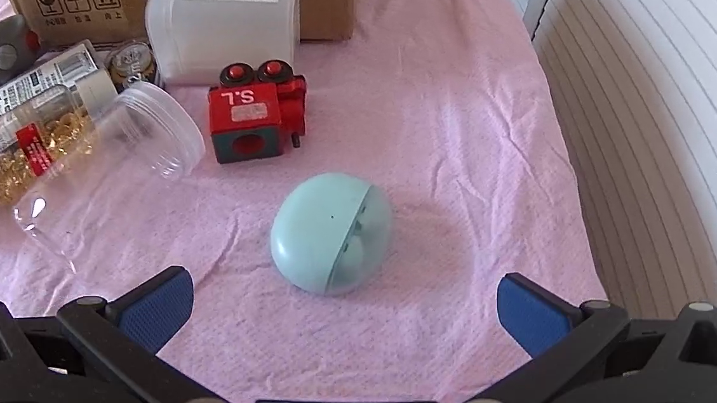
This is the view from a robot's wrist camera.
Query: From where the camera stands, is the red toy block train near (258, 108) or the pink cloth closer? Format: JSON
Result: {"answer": "red toy block train"}
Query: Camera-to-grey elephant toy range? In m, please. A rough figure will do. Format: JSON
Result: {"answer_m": 0.25}
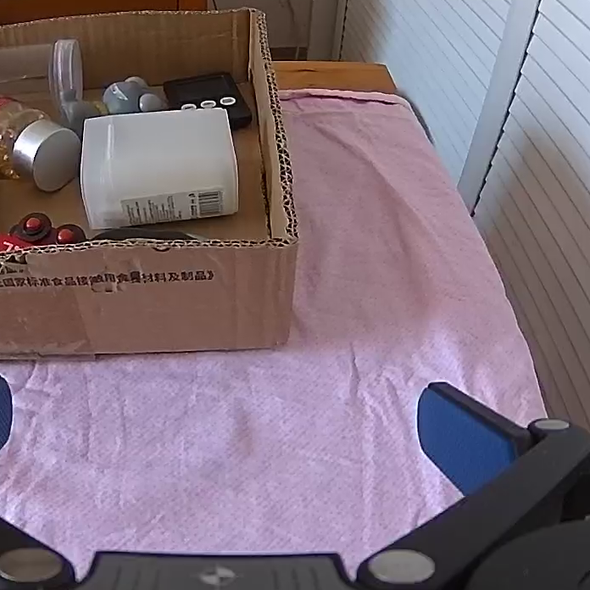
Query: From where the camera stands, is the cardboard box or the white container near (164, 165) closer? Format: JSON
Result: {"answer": "cardboard box"}
